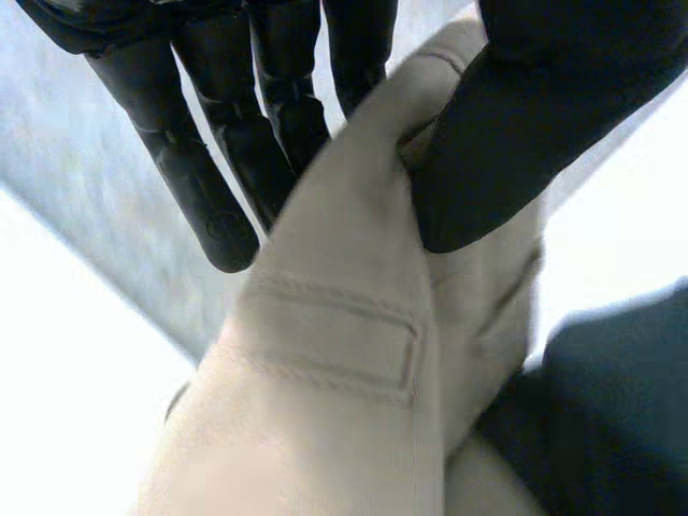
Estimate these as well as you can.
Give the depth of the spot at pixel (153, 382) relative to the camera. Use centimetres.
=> Roughly 45.9 centimetres.
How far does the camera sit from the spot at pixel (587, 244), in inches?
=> Maybe 17.1 inches.
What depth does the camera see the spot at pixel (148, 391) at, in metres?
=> Its depth is about 0.445 metres.
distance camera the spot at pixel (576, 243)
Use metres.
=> About 0.454 metres.
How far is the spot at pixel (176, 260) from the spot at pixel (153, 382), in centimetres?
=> 14.9 centimetres
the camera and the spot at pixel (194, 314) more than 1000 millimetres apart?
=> Nope
